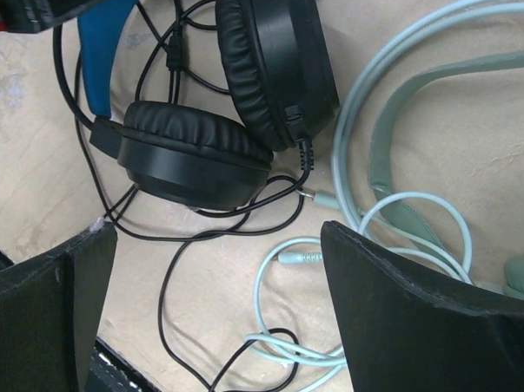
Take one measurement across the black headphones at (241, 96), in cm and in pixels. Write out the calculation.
Real size ≈ 13.4 cm
Edges: (147, 192), (319, 18)
Apparent size = √((319 − 147)² + (192 − 18)²) = 245 px
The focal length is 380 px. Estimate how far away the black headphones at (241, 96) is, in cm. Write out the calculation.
Distance = focal length × real size ÷ apparent size = 380 × 13.4 ÷ 245 = 20.8 cm
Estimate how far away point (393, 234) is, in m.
0.261
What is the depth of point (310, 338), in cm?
29.1
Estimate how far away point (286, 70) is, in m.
0.192
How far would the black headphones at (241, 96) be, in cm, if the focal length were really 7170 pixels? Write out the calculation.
Distance = focal length × real size ÷ apparent size = 7170 × 13.4 ÷ 245 = 392.2 cm
